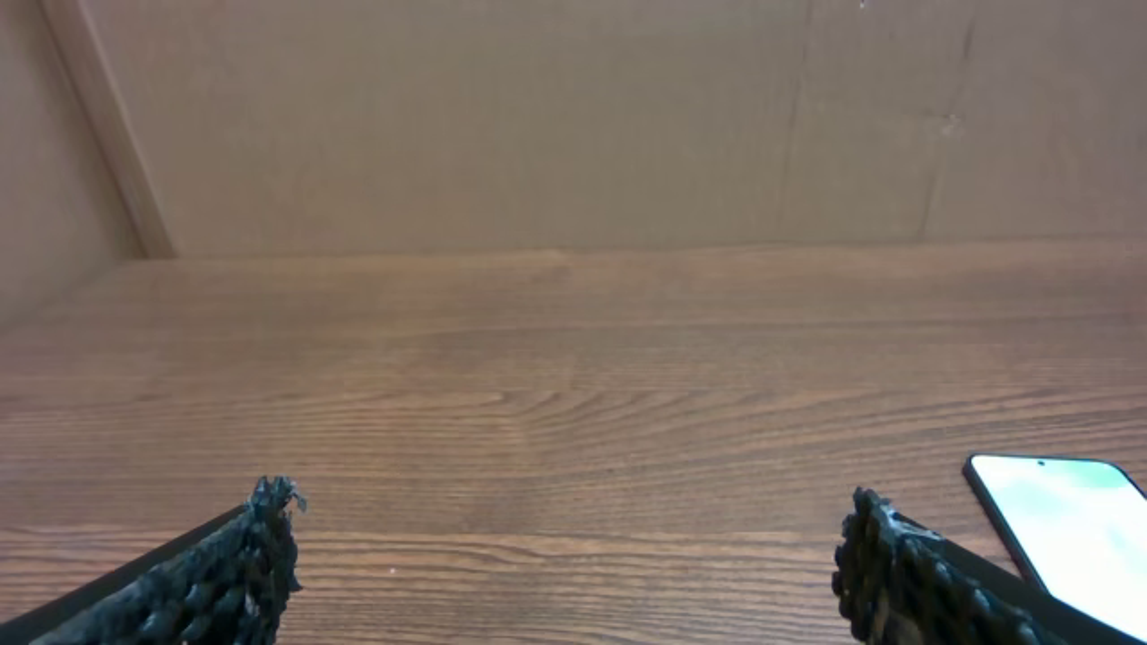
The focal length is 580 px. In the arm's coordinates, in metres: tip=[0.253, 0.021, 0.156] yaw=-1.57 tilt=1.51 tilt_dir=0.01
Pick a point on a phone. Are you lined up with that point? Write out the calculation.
Phone: pixel (1065, 504)
Where the gripper would land if lowered straight down: below the image
Offset right in the image: about 0.245 m
Offset up in the image: about 0.144 m
Image right, in the arm's axes = (cos(yaw), sin(yaw)) = (cos(-1.57), sin(-1.57)) = (0.001, -1.000)
Image up, in the arm's axes = (-sin(yaw), cos(yaw)) = (1.000, 0.001)
Move = offset right * image right + offset up * image up = 0.245 * (0.001, -1.000) + 0.144 * (1.000, 0.001) = (0.144, -0.245) m
New position = tip + move = (0.253, 0.021) + (0.144, -0.245) = (0.397, -0.224) m
Length of the move = sqrt(0.144^2 + (-0.245)^2) = 0.284 m
Lined up (within 0.02 m)? 0.284 >= 0.02, so no
